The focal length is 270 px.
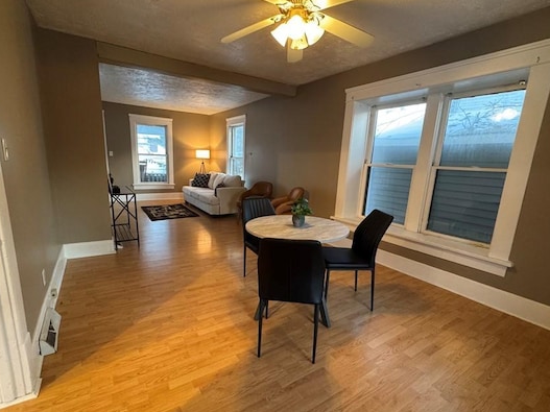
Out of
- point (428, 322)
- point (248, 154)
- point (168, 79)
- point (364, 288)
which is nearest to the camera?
point (428, 322)

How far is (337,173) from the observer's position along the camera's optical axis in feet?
13.1

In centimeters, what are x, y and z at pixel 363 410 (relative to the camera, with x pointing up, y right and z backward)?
(-111, 48, -142)

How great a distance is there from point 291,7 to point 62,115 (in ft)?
9.16

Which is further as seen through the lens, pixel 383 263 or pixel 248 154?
pixel 248 154

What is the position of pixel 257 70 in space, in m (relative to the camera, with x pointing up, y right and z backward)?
(1.88, -0.25, -3.84)

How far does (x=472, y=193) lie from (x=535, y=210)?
62 centimetres

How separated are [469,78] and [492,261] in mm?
1731

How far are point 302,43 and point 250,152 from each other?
13.9ft

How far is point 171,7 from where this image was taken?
91.0 inches

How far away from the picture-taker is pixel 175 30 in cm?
272

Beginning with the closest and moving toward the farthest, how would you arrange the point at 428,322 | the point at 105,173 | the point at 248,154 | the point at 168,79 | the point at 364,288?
the point at 428,322, the point at 364,288, the point at 105,173, the point at 168,79, the point at 248,154

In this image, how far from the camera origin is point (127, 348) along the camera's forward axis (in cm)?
179

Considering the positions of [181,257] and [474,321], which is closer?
[474,321]

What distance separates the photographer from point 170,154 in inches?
307

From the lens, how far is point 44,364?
1621mm

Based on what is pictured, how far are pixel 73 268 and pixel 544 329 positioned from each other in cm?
461

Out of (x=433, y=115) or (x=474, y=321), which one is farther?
(x=433, y=115)

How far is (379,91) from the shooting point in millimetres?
3350

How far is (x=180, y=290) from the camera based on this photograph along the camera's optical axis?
262cm

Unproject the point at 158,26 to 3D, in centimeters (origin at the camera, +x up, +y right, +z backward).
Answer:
(171, -112, -264)

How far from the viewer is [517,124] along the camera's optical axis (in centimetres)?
251

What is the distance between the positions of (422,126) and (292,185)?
2.32 meters
